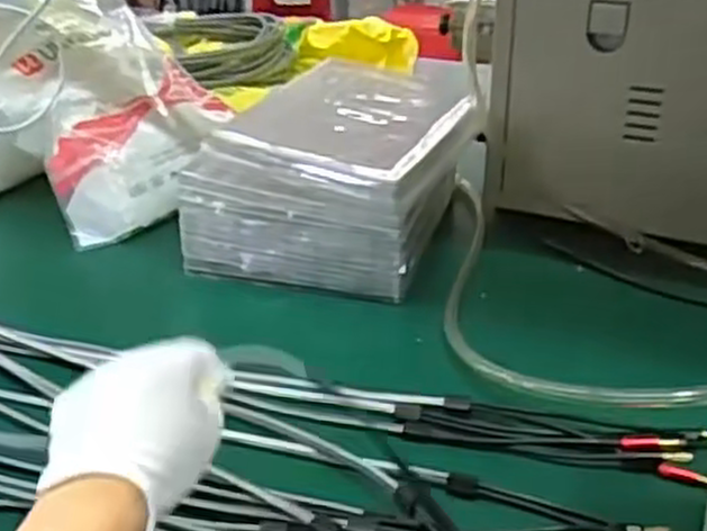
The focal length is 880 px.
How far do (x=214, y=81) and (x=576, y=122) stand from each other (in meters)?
0.58

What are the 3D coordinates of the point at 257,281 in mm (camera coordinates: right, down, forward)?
(-94, 16, 857)

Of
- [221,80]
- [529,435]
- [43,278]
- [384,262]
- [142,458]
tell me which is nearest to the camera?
[142,458]

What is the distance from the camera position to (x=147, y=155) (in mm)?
941

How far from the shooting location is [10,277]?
1.11 metres

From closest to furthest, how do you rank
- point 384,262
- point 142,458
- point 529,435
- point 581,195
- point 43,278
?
point 142,458 < point 529,435 < point 384,262 < point 581,195 < point 43,278

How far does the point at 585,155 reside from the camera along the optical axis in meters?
0.88

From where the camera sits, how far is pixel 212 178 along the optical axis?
822mm

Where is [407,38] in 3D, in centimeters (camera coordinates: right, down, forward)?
(8.8, -37.0, 144.1)

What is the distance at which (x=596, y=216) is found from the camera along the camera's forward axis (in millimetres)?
888

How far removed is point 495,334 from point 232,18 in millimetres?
781

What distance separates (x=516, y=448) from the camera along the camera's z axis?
0.61 m

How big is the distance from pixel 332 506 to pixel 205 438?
14.4cm

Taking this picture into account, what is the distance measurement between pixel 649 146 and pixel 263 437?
47.7cm

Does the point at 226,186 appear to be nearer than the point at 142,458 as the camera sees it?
No

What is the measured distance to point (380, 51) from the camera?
4.154 ft

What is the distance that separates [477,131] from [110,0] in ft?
1.78

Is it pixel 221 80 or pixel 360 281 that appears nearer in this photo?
pixel 360 281

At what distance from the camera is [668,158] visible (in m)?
0.84

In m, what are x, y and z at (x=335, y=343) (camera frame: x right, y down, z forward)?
(-0.017, 0.075, 0.840)

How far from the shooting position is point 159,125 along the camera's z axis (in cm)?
94.7

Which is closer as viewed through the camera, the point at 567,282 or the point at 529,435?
the point at 529,435

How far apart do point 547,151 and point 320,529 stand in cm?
50.2
